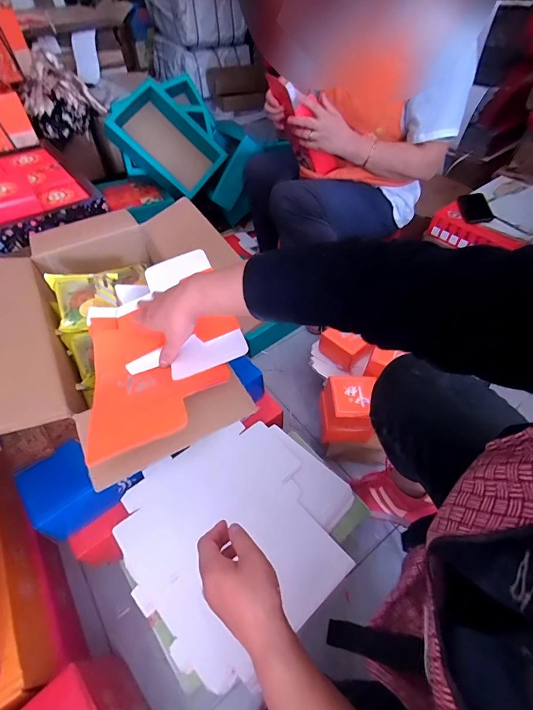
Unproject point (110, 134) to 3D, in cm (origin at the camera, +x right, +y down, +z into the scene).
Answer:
(-55.4, -78.2, 124.2)

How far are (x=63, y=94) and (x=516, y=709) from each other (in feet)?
5.964

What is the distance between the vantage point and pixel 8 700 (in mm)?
469

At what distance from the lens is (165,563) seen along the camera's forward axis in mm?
553

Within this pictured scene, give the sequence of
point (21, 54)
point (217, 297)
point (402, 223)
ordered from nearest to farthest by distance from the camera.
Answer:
point (217, 297), point (402, 223), point (21, 54)

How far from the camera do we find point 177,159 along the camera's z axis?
1481mm

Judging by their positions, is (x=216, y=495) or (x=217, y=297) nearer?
(x=217, y=297)

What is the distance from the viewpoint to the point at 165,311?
412mm

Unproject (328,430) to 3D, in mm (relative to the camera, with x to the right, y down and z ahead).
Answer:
(142, 173, 780)

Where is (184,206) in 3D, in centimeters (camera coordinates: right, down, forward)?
(-16.1, -29.2, 68.6)

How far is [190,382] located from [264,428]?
299mm

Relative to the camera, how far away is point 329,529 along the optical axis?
0.573m

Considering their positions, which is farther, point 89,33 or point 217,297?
point 89,33

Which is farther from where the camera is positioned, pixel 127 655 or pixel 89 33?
pixel 89 33

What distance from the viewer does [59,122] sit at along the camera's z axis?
52.27 inches

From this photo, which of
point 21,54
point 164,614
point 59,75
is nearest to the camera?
point 164,614

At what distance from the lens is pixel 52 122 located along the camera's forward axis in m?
1.314

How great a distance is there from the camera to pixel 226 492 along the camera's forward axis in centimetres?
61.6

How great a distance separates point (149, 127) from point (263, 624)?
64.85 inches

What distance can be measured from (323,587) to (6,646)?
0.475 meters

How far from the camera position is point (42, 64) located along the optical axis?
4.220 ft

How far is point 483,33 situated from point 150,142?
124.5cm

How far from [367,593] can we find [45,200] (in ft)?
3.712
